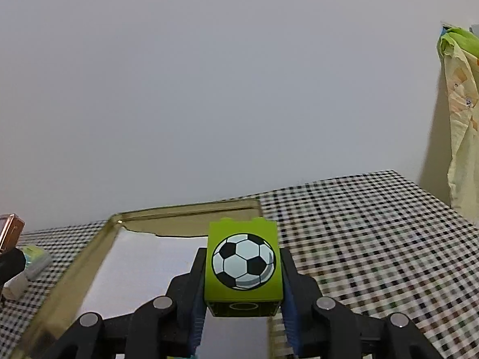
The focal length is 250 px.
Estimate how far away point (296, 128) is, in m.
0.360
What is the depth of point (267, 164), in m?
0.379
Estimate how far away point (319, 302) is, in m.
0.076
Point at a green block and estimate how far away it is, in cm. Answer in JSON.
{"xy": [244, 284], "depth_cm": 9.6}
